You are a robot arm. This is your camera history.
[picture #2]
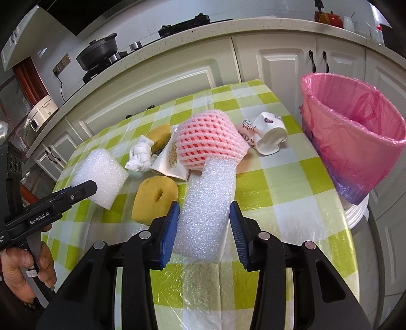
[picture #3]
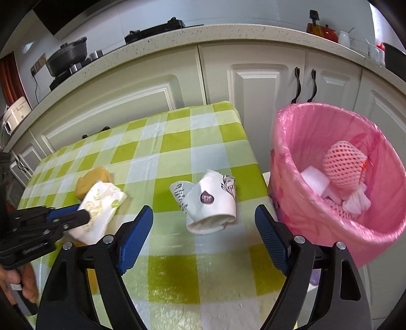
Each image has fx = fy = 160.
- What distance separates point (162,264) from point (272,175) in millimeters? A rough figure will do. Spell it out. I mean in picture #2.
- one hundred seventy-seven millimetres
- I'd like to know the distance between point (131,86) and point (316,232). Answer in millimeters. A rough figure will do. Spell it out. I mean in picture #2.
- five hundred eighty-seven millimetres
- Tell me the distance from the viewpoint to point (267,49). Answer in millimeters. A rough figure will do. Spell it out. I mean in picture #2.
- three hundred forty-one millimetres
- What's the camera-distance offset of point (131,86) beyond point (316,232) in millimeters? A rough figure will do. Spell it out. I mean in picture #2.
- two hundred ninety-nine millimetres
